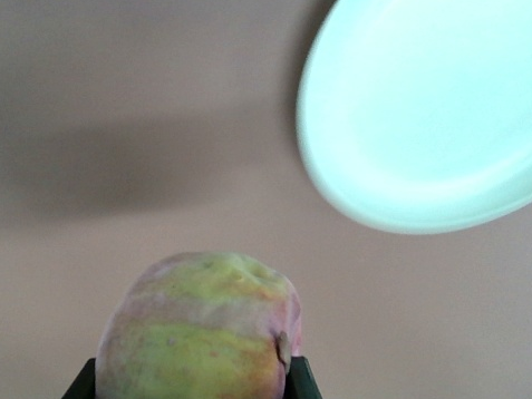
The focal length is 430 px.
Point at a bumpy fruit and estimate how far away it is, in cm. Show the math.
Position in the image: (199, 343)
Edge pixels: (96, 367), (287, 367)
Size in the image = 287 − 96 = 191 px
True size ≈ 5.5 cm
Depth = focal length × true size ÷ size in the image = 430 × 5.5 ÷ 191 = 12.4 cm
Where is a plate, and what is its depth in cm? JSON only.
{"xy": [439, 93], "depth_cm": 28.5}
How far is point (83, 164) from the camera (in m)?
0.310
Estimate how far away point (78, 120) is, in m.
0.289
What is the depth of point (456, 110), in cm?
29.3
